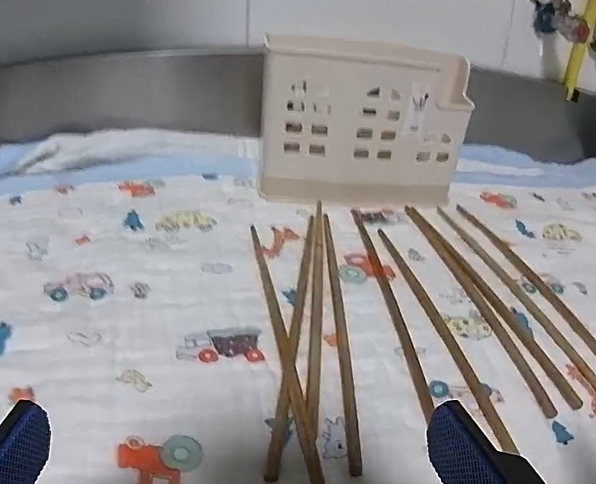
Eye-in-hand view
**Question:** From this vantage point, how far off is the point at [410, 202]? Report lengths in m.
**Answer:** The point at [410, 202] sits about 0.453 m away.

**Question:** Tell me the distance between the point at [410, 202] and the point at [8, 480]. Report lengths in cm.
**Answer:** Looks like 42.5 cm.

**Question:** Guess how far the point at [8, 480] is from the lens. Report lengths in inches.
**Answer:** Maybe 2.9 in.

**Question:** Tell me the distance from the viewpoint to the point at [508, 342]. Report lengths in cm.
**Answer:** Close to 30.9 cm.

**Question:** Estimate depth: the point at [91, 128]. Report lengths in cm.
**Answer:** Roughly 46.0 cm from the viewpoint.

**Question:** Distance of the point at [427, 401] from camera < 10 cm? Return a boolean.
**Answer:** false

